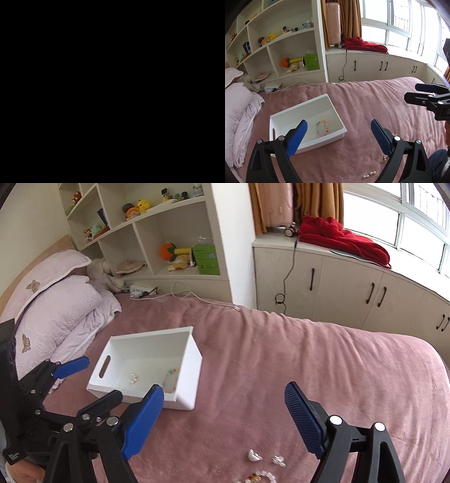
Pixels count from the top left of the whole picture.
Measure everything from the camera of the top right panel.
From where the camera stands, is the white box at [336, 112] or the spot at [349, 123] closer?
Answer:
the white box at [336, 112]
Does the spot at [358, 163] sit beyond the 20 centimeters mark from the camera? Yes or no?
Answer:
yes
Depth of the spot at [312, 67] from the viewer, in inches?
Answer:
21.8 inches
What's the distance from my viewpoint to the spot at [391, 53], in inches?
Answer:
34.7 inches
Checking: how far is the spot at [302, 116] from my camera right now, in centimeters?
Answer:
36.6 centimeters
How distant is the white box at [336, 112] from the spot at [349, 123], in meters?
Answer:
0.110 meters
